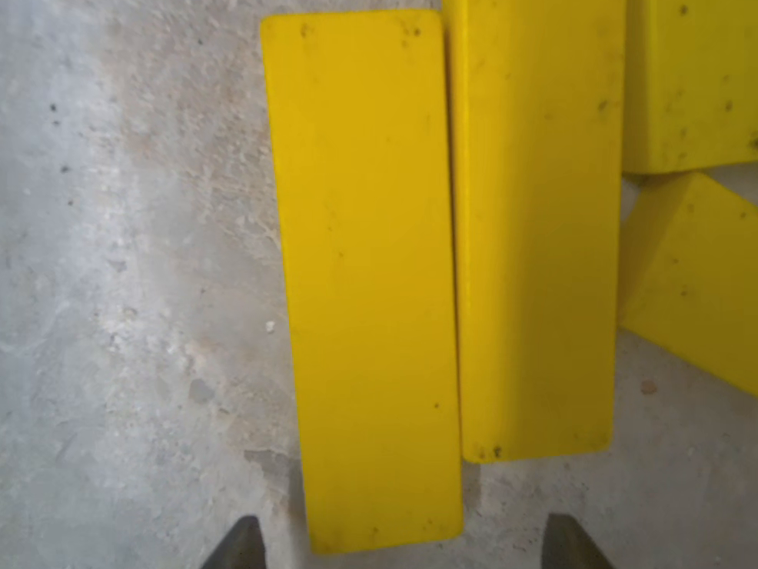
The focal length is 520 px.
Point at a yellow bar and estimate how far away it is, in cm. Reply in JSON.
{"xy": [355, 70], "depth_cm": 8.5}
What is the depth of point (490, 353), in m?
0.094
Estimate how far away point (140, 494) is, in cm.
10.8
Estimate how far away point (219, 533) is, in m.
0.111
